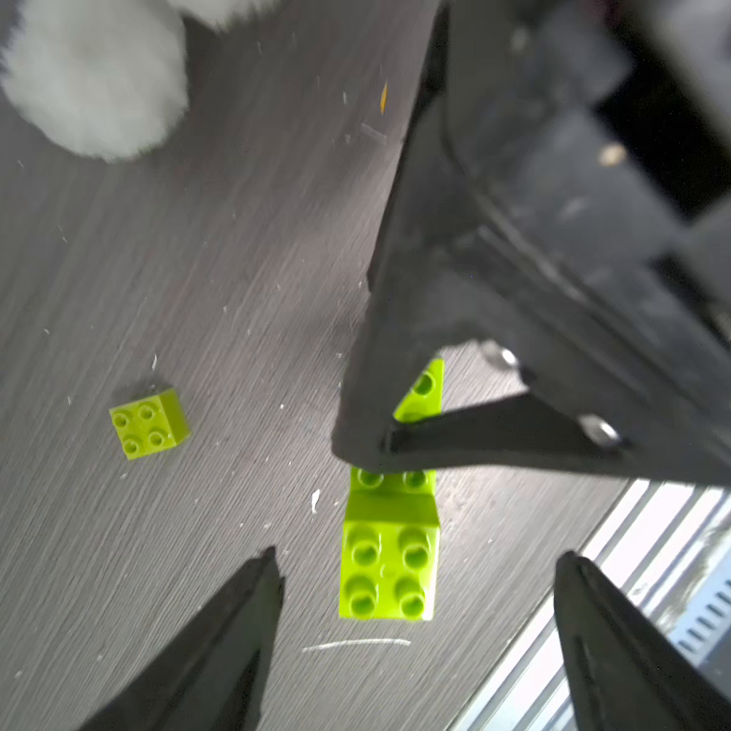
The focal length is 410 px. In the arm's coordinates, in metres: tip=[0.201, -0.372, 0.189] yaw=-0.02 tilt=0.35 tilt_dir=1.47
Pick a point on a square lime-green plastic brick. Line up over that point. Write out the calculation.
Square lime-green plastic brick: pixel (392, 521)
Spot straight below the gripper: (406, 511)
Gap right in the picture ≈ -0.005 m
Gap up in the picture ≈ -0.003 m
Picture right, in the arm's axes = (cos(yaw), sin(yaw)) = (cos(-0.02), sin(-0.02)) = (1.000, -0.020)
Picture up, in the arm's axes = (-sin(yaw), cos(yaw)) = (0.020, 1.000)
Move = gap right × picture right + gap up × picture up = -0.005 × (1.000, -0.020) + (-0.003) × (0.020, 1.000) = (-0.005, -0.003) m
Goal = tip + move = (0.201, -0.372) + (-0.005, -0.003) = (0.196, -0.375) m
Length of the move = √((-0.005)² + (-0.003)²) = 0.006 m
Lined up already (within 0.02 m)? 0.006 < 0.02, so yes
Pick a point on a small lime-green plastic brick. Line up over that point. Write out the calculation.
Small lime-green plastic brick: pixel (152, 430)
Spot straight below the gripper: (406, 511)
Gap right in the picture ≈ -0.152 m
Gap up in the picture ≈ -0.012 m, ignoring height (the point only appears above the landing spot because of the viewpoint)
Picture right, in the arm's axes = (cos(yaw), sin(yaw)) = (cos(-0.02), sin(-0.02)) = (1.000, -0.020)
Picture up, in the arm's axes = (-sin(yaw), cos(yaw)) = (0.020, 1.000)
Move = gap right × picture right + gap up × picture up = -0.152 × (1.000, -0.020) + (-0.012) × (0.020, 1.000) = (-0.152, -0.009) m
Goal = tip + move = (0.201, -0.372) + (-0.152, -0.009) = (0.049, -0.381) m
Length of the move = √((-0.152)² + (-0.009)²) = 0.152 m
Lined up already (within 0.02 m)? 0.152 ≥ 0.02, so no
